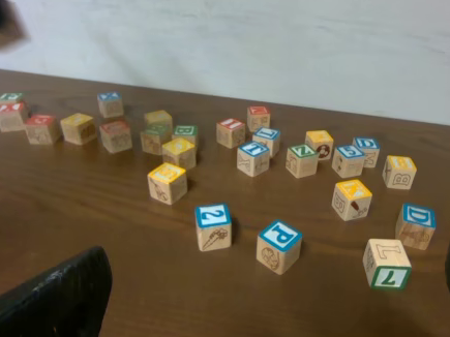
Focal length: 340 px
**A hand sweeping in sideways from the left side of the frame would come level with which one first, the block at <280, 238> or the blue-faced cube at <416, 221>?**
The block

**Which way would a fan aimed from the block at <280, 238> at the blue-faced cube at <416, 221> push the air, right or left as seen by the camera?**
Right

